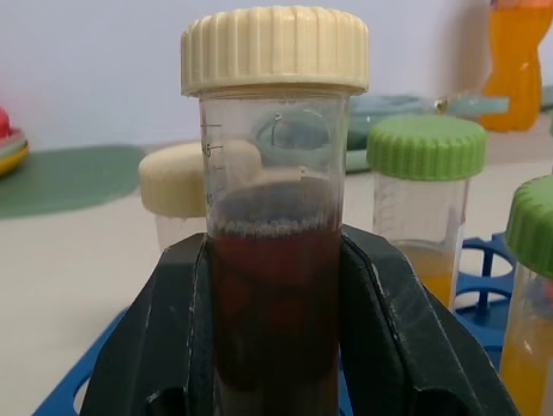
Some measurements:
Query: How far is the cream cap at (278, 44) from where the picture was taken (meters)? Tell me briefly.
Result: The cream cap at (278, 44) has a depth from the camera of 0.070 meters.
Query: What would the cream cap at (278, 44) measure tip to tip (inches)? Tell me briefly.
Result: At its longest, the cream cap at (278, 44) measures roughly 1.2 inches.
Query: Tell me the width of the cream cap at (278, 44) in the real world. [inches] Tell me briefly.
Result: Side to side, the width of the cream cap at (278, 44) is about 0.4 inches.
